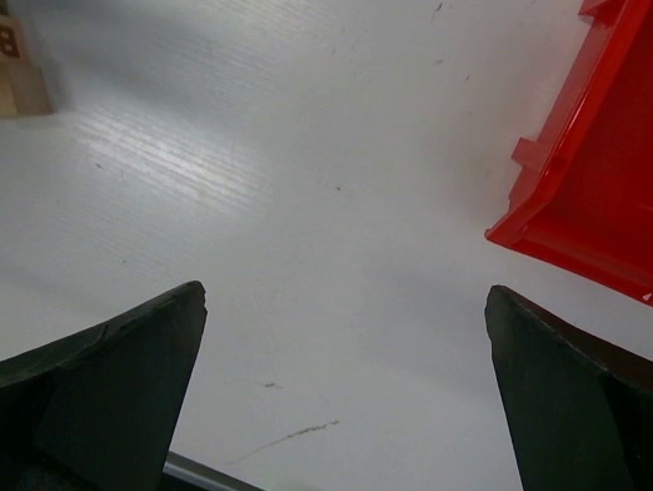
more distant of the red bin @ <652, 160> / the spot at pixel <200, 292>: the red bin @ <652, 160>
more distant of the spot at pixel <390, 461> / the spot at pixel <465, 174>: the spot at pixel <390, 461>
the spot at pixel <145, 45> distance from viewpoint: 31.3cm
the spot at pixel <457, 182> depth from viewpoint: 30.9cm
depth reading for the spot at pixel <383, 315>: 34.2cm
